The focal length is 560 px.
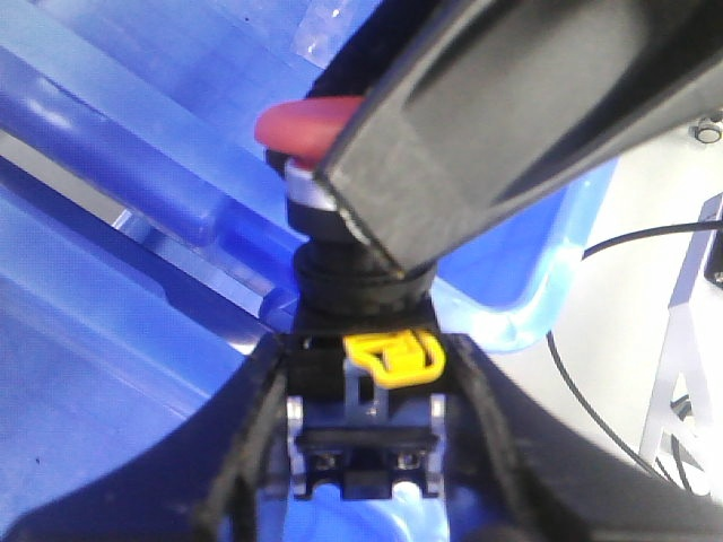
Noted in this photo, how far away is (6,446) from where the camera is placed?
26.0cm

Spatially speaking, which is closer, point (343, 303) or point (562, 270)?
point (343, 303)

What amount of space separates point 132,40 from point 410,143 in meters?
0.275

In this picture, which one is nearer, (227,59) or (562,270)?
(562,270)

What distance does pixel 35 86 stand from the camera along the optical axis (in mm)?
169

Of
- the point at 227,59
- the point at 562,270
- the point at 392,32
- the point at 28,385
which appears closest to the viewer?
the point at 392,32

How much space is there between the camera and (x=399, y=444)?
10.6cm

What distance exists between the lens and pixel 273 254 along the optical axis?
0.687ft

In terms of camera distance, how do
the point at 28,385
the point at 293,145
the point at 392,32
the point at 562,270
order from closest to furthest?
1. the point at 293,145
2. the point at 392,32
3. the point at 562,270
4. the point at 28,385

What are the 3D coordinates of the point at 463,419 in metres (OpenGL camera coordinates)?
(0.017, -0.029, -0.096)

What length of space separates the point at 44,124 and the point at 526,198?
146mm

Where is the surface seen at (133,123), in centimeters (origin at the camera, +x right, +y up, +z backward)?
(-6.5, 3.6, -16.0)

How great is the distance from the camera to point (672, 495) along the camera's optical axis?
2.44 inches

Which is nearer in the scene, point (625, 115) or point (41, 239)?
point (625, 115)

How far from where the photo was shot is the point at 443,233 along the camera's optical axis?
0.401ft

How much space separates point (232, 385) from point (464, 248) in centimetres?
18.4

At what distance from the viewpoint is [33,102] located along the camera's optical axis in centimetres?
17.0

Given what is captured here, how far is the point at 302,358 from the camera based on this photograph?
0.106 m

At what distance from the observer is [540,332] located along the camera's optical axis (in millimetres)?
187

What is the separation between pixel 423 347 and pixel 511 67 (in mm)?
55

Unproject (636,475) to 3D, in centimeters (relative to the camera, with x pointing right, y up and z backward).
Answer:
(3.3, -2.7, -6.7)

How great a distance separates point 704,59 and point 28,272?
15.4cm

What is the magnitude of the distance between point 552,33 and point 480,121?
20 millimetres
